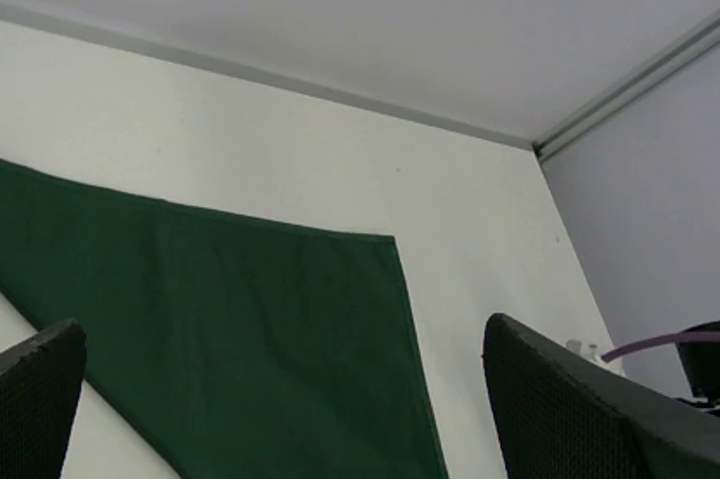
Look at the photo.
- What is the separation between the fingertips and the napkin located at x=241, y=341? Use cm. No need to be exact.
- 40 cm.
